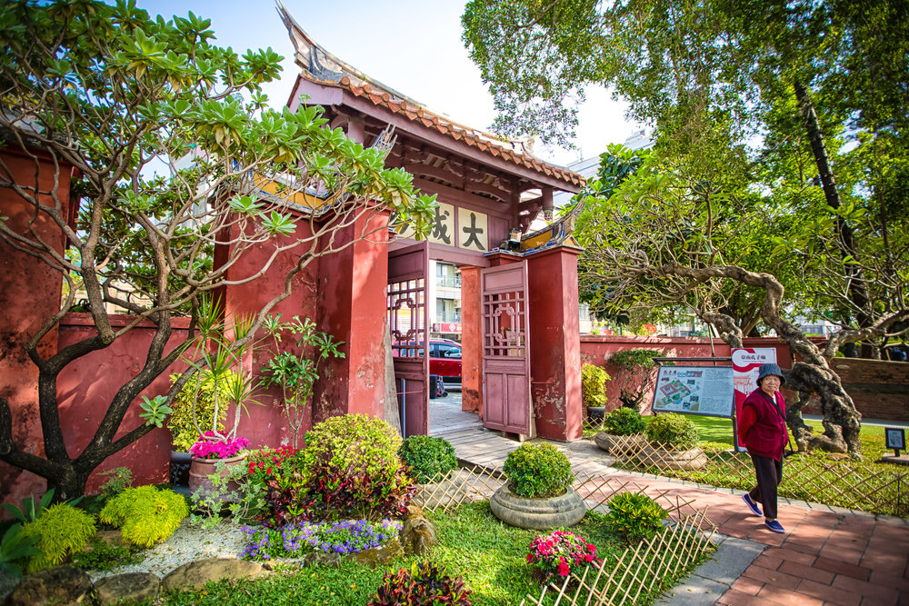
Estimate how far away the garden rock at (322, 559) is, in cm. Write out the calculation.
Edge pixels: (304, 558), (340, 558)
Actual size ≈ 27.2 cm
Size in the image = 340 - 304 = 36 px
Focal length ≈ 420 px
Distance from the camera = focal length · actual size / size in the image = 420 · 27.2 / 36 = 317.3 cm
